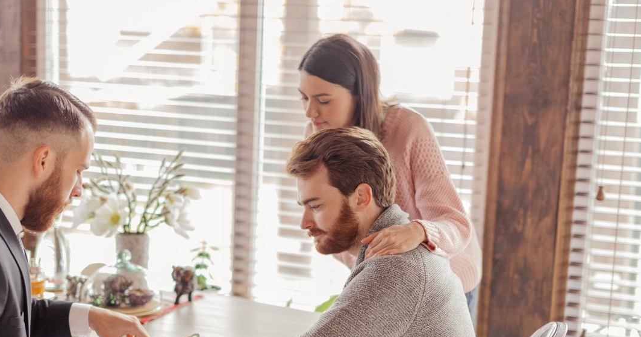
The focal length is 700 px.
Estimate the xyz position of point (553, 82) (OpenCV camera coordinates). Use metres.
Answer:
(0.81, -0.30, 2.44)

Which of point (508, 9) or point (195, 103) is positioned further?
point (195, 103)

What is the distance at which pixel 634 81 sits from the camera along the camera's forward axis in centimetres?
240

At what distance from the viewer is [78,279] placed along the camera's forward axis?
89.3 inches

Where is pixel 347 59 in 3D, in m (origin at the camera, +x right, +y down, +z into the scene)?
(0.08, -0.32, 2.03)

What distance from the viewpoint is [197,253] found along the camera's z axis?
299 cm

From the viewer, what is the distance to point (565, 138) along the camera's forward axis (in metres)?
2.45

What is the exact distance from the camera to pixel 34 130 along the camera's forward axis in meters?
1.39

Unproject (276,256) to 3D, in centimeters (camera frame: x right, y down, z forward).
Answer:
(-18, 36, 291)

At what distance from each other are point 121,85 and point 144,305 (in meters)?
1.23

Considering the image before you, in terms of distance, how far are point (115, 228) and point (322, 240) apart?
0.97 meters

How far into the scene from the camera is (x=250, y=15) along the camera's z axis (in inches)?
111

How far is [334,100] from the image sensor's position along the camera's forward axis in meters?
2.04

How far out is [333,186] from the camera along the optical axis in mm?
1613

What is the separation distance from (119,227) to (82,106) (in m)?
0.99

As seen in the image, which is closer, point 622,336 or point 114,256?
point 622,336

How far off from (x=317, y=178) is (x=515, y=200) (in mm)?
1149

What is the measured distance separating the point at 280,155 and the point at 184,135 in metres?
0.43

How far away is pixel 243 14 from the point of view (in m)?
2.82

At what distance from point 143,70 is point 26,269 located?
1.71m
